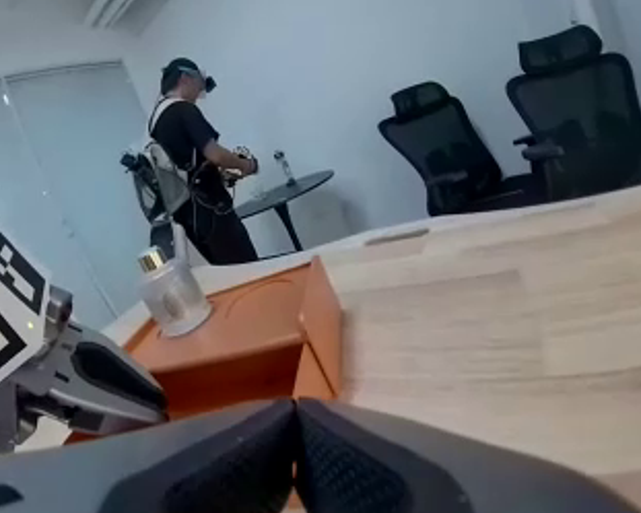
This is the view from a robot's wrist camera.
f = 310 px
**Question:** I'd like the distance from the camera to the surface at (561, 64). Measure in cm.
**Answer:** Approx. 92 centimetres.

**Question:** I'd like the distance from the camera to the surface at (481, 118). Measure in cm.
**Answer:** Approx. 162 centimetres.

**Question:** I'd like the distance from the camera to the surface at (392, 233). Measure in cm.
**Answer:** Approx. 56 centimetres.

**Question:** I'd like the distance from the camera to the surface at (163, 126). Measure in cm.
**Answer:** Approx. 119 centimetres.

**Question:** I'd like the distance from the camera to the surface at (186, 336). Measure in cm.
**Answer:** Approx. 32 centimetres.

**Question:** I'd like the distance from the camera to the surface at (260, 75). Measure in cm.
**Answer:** Approx. 200 centimetres.

